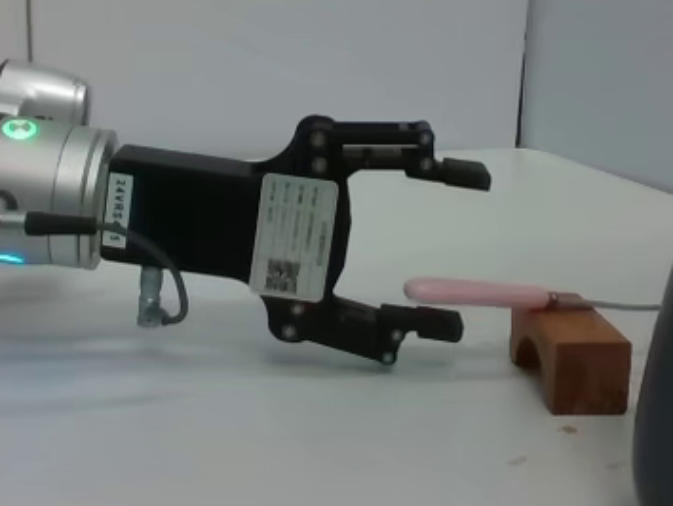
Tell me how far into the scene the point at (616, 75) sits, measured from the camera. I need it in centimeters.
88.6 centimeters

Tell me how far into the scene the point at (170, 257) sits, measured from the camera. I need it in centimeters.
45.6 centimeters

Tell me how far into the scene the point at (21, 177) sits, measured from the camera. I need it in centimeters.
43.5 centimeters

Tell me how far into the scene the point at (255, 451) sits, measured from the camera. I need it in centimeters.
40.5 centimeters

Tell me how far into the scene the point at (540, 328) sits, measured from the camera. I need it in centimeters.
45.8 centimeters

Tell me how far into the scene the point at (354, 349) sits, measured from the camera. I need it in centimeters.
47.4 centimeters

